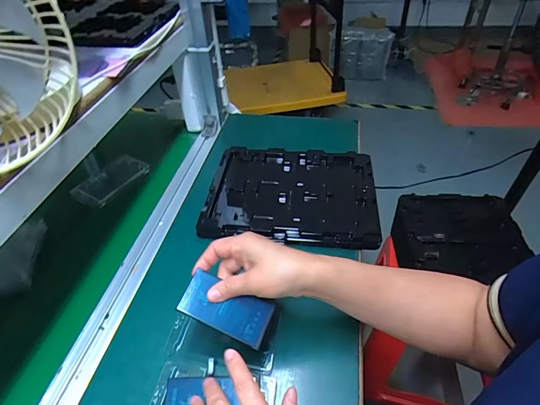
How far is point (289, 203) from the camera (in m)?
0.59
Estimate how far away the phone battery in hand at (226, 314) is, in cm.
39.1
